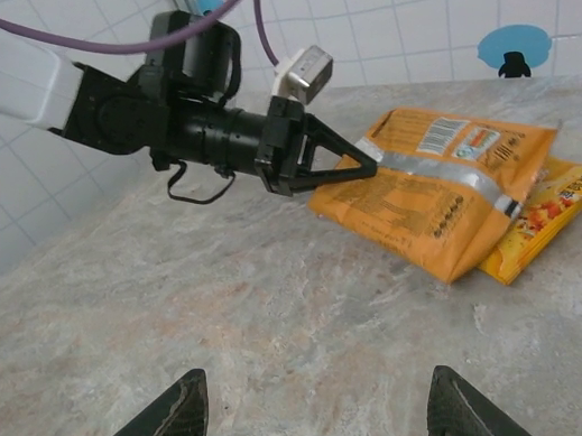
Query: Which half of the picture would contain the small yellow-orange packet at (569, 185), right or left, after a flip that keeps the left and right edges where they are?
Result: right
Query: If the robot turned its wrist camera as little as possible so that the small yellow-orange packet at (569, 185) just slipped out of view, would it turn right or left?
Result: left
